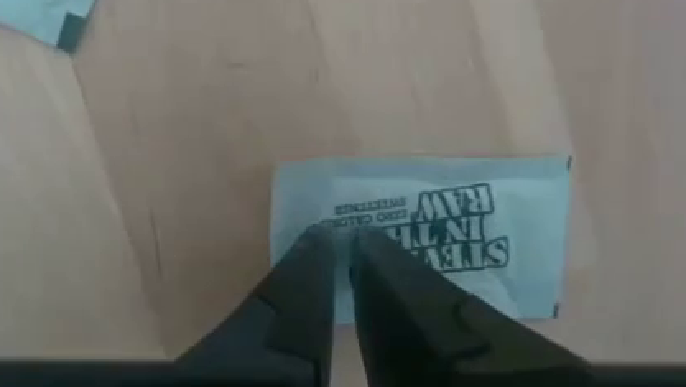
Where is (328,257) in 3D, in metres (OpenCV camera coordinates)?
(-0.003, 0.011, 0.093)

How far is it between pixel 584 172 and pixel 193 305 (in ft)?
0.271

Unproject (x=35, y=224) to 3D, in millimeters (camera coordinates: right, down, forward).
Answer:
(-56, 6, 92)

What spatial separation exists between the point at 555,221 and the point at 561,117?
0.021 meters

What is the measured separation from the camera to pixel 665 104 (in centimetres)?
11.8

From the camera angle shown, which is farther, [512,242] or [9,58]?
[512,242]

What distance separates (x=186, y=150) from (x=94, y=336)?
0.039 m

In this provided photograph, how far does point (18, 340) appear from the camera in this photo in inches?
3.69

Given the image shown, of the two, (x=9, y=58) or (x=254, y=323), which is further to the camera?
(x=9, y=58)

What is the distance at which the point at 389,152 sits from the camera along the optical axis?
0.104 meters

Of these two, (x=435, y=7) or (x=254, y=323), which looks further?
(x=435, y=7)

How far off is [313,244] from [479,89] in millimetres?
45

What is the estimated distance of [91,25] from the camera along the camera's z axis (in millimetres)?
90

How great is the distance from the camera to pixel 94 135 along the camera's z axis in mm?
92

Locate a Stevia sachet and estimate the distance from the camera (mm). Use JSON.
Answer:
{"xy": [444, 228], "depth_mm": 109}

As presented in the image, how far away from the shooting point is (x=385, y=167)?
0.343 ft

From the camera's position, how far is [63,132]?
91mm

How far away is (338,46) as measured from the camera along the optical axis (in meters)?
0.100
